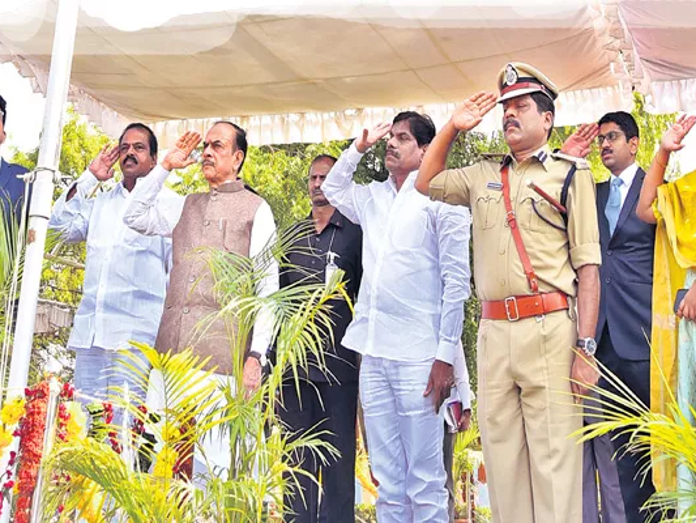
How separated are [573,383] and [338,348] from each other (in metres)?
1.40

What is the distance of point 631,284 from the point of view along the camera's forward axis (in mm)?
4178

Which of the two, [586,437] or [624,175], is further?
[624,175]

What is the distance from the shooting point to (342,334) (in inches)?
189

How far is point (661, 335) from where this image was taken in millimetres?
3858

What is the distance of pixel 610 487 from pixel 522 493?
820 mm

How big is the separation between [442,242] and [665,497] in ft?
5.12

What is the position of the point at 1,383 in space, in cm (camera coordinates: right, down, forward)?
(-128, 45, 355)

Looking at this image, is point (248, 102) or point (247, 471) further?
point (248, 102)

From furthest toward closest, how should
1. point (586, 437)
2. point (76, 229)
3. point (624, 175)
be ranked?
point (76, 229) → point (624, 175) → point (586, 437)

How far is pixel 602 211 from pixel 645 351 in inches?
28.1

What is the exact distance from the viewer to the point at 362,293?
15.0 ft

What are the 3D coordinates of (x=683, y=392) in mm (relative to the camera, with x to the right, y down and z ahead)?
(1271, 497, 3651)

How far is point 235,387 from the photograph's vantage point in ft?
12.3

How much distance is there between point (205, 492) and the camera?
3597mm

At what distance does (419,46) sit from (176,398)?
86.9 inches

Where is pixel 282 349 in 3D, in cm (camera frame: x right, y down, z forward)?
(-25, 34, 369)

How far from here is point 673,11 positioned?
4.14 meters

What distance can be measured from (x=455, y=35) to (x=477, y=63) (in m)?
0.32

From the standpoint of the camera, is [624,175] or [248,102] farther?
[248,102]

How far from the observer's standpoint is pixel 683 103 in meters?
4.71

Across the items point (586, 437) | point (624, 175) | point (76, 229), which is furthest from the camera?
point (76, 229)

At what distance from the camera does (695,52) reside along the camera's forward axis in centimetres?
442
